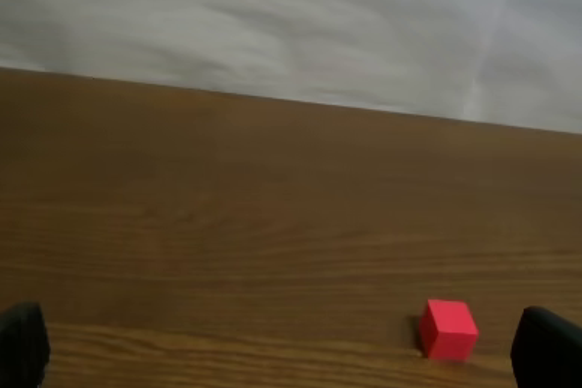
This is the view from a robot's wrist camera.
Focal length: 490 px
Q: check: width of the pink cube < 0.71 inches? Reply YES or NO.
A: NO.
Q: Camera distance of the pink cube? Roughly is fine.
A: 12 inches from the camera.
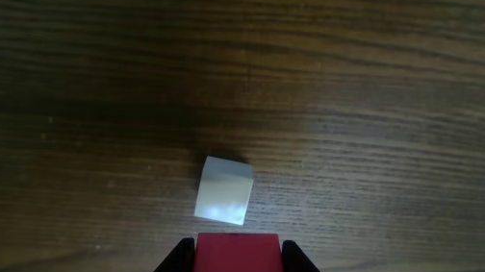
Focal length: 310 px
Q: Camera distance of the white cube? Roughly is fine.
A: 6 inches from the camera.
